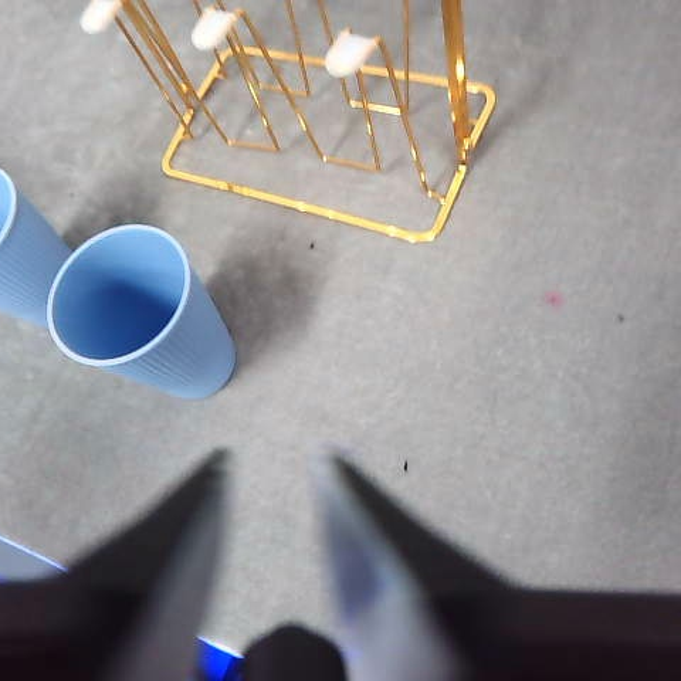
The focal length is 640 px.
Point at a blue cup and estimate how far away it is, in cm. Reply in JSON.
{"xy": [132, 312], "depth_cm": 39.3}
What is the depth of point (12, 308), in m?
0.431
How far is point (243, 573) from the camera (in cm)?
37.3
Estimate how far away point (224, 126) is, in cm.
50.6
